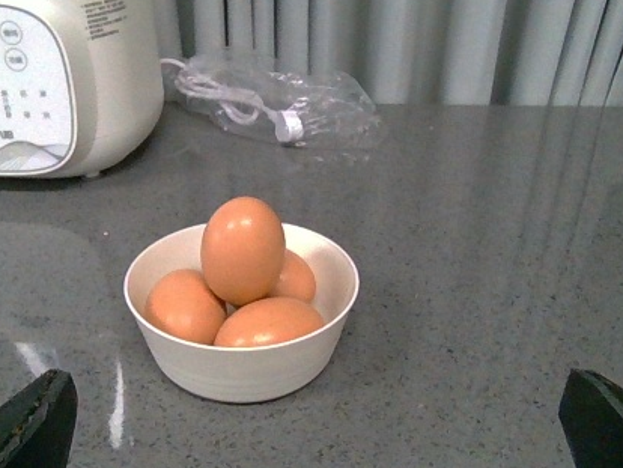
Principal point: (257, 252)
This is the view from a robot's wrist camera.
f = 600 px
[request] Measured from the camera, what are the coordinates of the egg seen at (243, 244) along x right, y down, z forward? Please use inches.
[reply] (-0.3, -0.2, 11.3)
